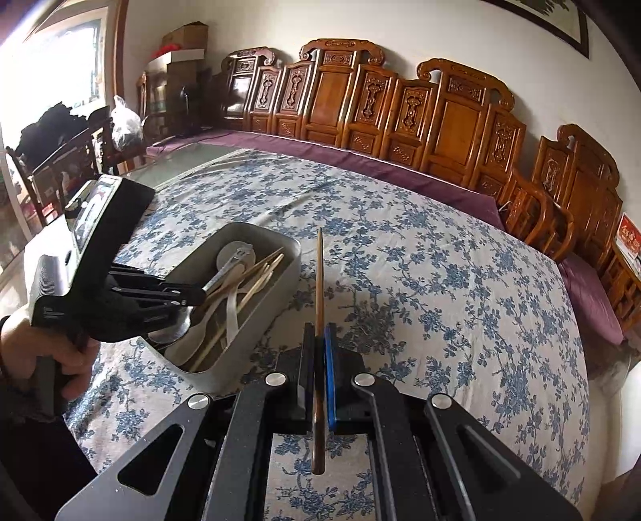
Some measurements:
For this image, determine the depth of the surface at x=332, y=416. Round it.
Around 7cm.
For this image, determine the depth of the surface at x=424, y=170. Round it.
Around 109cm.
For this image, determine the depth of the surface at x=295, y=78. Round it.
Around 115cm.
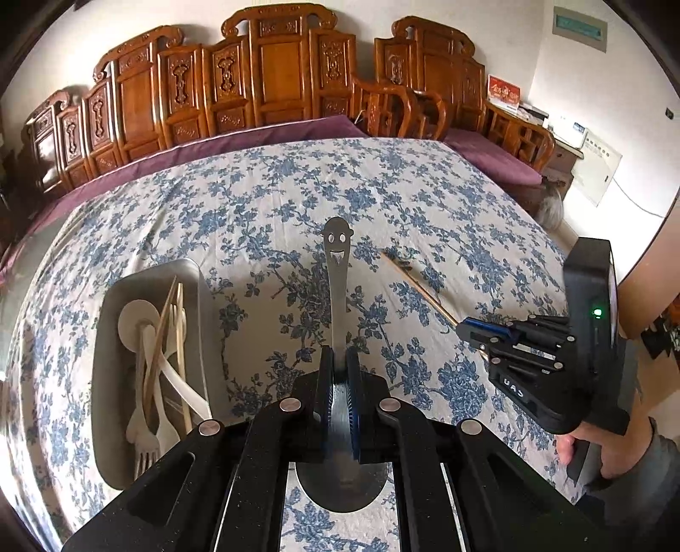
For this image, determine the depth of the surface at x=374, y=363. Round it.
Around 23cm.
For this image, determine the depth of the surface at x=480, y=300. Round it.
Around 28cm.
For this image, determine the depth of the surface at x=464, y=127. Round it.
Around 116cm.
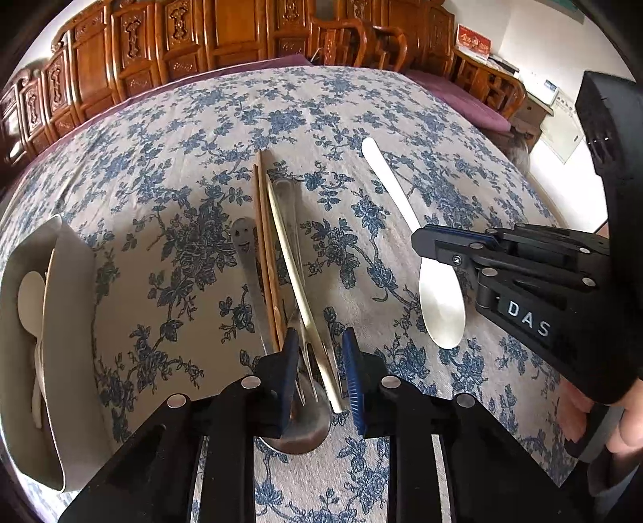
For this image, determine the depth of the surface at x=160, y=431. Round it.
Around 5cm.
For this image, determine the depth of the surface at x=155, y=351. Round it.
Around 13cm.
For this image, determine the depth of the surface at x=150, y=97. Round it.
Around 32cm.
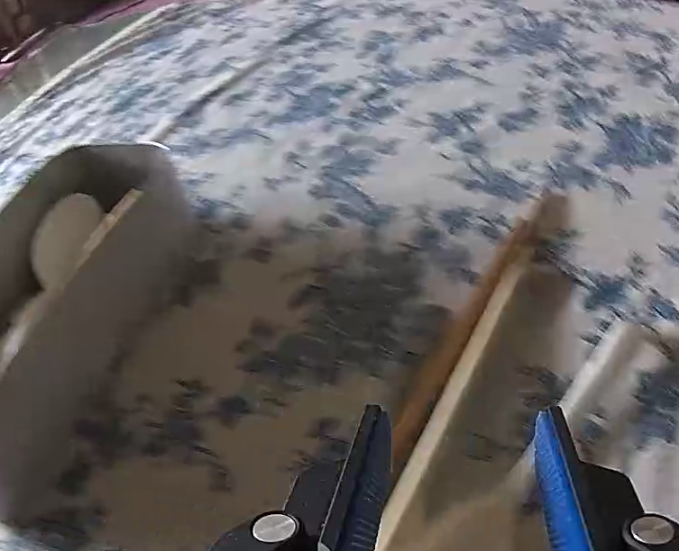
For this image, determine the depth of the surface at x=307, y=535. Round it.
Around 8cm.
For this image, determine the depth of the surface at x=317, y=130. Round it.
Around 37cm.
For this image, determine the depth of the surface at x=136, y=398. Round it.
Around 24cm.
